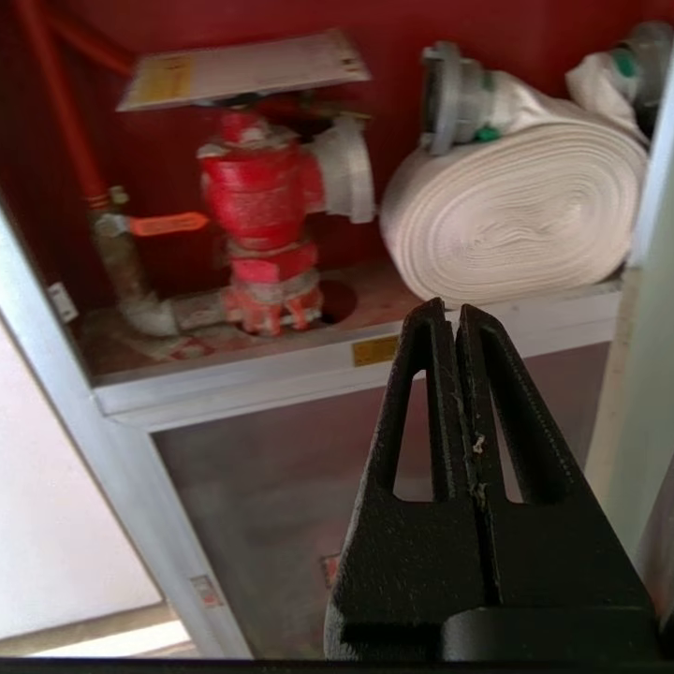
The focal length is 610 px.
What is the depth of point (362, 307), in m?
0.709
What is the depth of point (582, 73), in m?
0.634
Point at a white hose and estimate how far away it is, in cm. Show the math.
Location: (509, 212)
Endpoints: (391, 182), (638, 203)
Apparent size = √((638 − 391)² + (203 − 182)²) = 248 px
True size ≈ 26.2 cm
Distance = focal length × true size ÷ apparent size = 610 × 26.2 ÷ 248 = 64.4 cm
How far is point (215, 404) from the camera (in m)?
0.657
